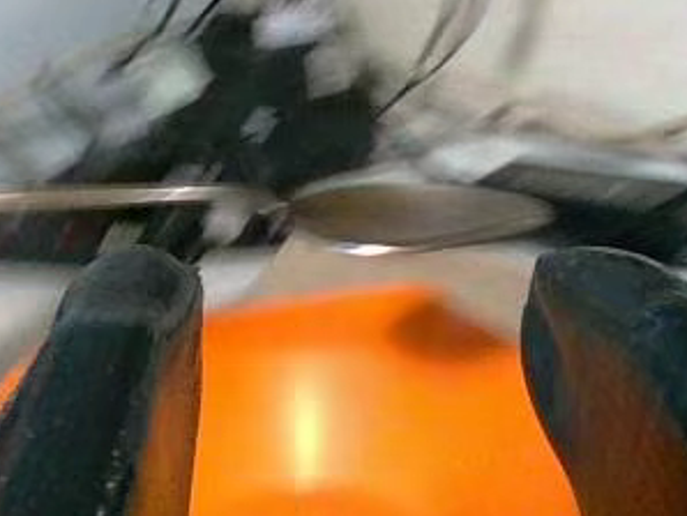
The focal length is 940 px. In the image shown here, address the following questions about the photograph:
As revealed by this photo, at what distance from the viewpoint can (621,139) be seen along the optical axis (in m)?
0.598

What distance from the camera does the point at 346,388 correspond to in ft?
1.150

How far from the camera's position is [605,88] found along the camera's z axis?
1.965ft

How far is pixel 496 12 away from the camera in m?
0.655

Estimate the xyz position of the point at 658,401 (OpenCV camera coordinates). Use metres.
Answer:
(0.024, 0.011, 0.073)

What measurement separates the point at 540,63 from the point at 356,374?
360 mm

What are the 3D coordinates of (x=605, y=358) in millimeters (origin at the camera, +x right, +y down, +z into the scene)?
(23, 9, 84)

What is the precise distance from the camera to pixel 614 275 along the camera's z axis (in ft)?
0.303

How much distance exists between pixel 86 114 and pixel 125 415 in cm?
78.8

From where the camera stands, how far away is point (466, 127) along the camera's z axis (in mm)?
703

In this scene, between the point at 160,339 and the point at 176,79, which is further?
the point at 176,79

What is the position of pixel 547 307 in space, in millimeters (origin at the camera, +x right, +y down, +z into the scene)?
(21, 5, 99)

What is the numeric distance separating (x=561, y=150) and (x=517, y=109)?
52mm

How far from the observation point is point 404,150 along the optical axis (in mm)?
753

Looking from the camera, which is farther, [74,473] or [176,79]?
[176,79]

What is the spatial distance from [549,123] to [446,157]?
0.311 ft

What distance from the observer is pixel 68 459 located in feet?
0.202

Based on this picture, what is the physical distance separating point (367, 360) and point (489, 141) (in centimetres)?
36.7

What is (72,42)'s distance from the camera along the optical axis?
0.807 m

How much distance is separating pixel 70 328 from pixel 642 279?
2.07 inches
